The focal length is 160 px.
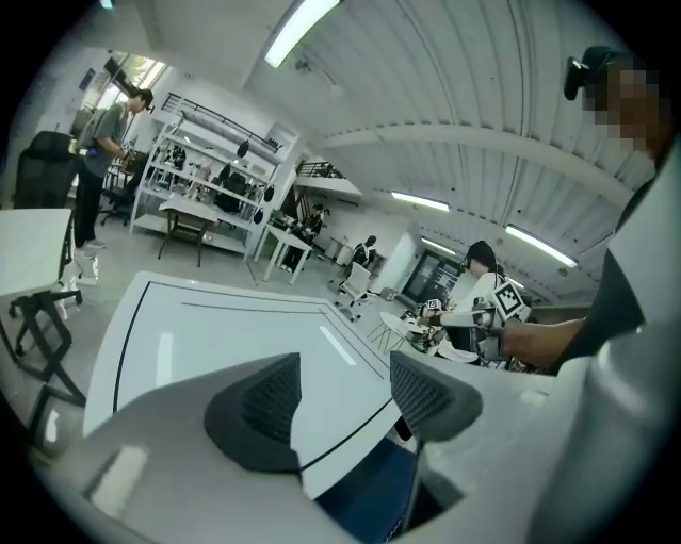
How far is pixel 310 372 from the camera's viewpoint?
1.176ft

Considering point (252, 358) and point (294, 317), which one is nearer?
point (252, 358)

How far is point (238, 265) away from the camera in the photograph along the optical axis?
231.4 cm

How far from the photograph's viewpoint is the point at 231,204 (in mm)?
2720

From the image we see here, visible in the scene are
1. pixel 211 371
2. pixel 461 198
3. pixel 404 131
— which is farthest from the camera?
pixel 461 198

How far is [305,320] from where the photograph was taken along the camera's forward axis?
1.835 feet

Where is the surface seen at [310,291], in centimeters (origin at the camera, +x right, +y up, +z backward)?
(-53.7, -34.5, -285.4)

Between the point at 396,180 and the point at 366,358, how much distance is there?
3569mm

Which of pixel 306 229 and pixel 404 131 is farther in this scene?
pixel 306 229

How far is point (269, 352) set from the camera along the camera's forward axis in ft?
1.143

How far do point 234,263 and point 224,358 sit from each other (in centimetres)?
250.9

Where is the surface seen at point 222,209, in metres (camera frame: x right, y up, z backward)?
(-2.301, 1.233, -2.628)

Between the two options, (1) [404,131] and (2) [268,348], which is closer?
(2) [268,348]

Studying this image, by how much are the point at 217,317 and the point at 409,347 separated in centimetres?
306.4

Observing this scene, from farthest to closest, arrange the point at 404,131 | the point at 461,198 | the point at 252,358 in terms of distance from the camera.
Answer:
1. the point at 461,198
2. the point at 404,131
3. the point at 252,358

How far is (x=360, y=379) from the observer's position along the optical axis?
411 millimetres

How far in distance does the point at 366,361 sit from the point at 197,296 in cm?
55.9

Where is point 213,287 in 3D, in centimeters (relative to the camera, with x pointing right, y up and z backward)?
(-40.2, -4.9, -43.5)

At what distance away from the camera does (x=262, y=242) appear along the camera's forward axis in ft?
9.016

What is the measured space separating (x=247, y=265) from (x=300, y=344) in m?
2.537

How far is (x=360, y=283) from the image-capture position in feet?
8.058

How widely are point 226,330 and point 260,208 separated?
2.578 metres

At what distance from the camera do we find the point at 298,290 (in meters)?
2.666
